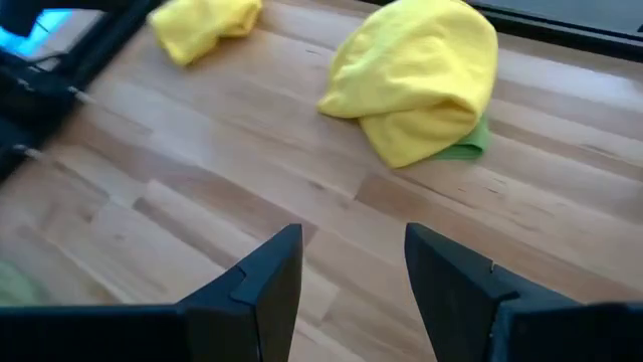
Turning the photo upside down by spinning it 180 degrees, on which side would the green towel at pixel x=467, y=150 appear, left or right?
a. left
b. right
a. left
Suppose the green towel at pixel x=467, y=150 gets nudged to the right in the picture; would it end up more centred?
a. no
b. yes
a. no
